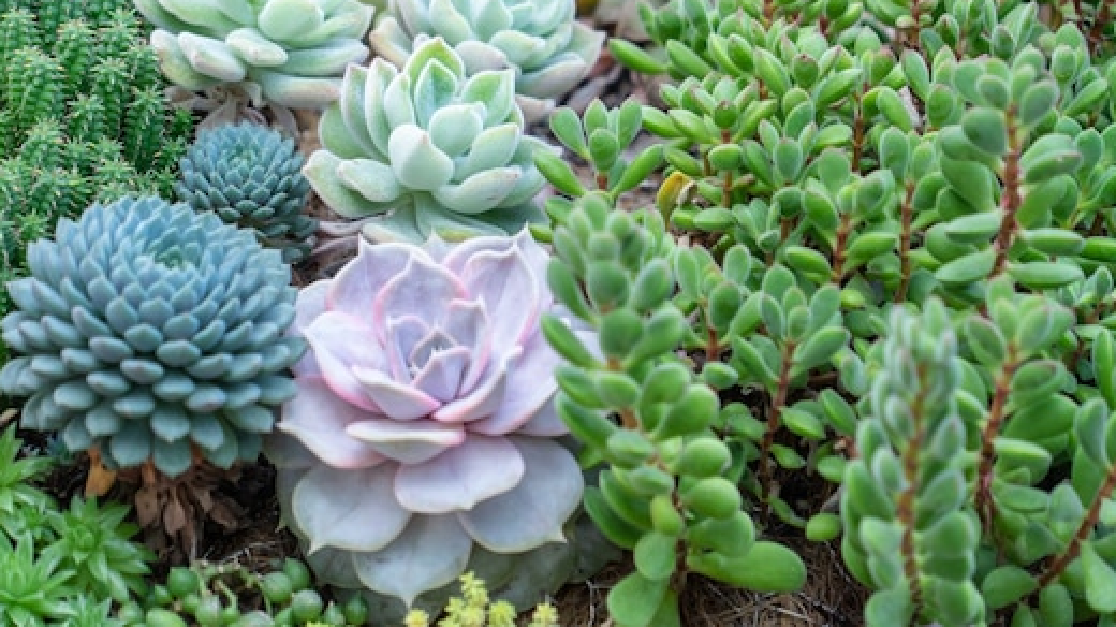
Q1. Tell me the distance from the viewpoint to the spot at column 179, row 331.
a. 861 mm
b. 295 mm
c. 504 mm
A1. a.

Q2. distance from the echeveria rosette at column 428, row 421 to the blue-green spiky succulent at column 151, row 336?
a. 73 mm
b. 118 mm
A2. b.

Q3. Checking: how far is the spot at column 82, row 112 from the pale green rosette succulent at column 428, row 149?
a. 165 mm
b. 324 mm
A3. a.

Q4. What distance separates the blue-green spiky succulent at column 151, row 336 from the camera?
a. 589 mm
b. 1250 mm
c. 1821 mm
d. 858 mm
A4. d.

Q5. How far is the echeveria rosette at column 428, row 421 from me, looking through this camera?
a. 598 mm
b. 1359 mm
c. 901 mm
d. 2048 mm
A5. c.

Q6. What is the Euclidean distance between the spot at column 492, row 254 and the spot at column 179, row 331?
a. 303 mm
b. 143 mm
c. 67 mm
A6. b.

Q7. How much distance separates the camera from the pale green rosette succulent at column 428, row 149?
a. 1390 mm
b. 966 mm
A7. b.

